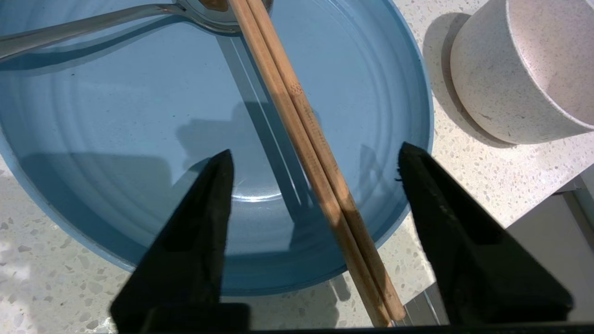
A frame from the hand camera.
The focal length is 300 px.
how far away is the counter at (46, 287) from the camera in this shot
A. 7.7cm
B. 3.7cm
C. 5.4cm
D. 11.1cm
D
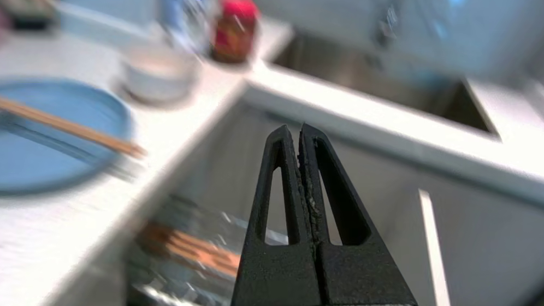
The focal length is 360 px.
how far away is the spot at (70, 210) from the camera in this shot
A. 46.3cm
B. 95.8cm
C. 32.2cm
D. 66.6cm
C
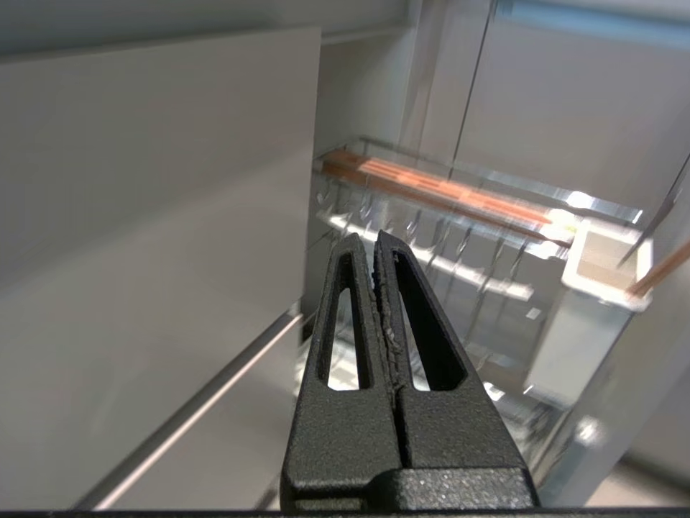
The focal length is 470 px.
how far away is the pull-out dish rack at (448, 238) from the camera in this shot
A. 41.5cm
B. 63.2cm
B
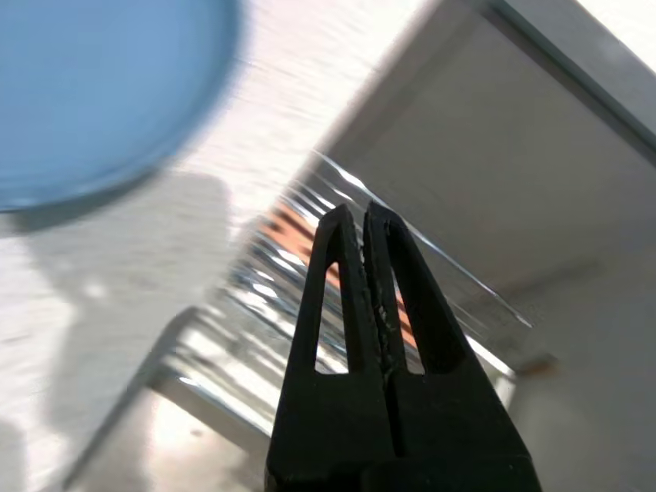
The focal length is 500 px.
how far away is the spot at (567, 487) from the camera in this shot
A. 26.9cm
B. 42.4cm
B
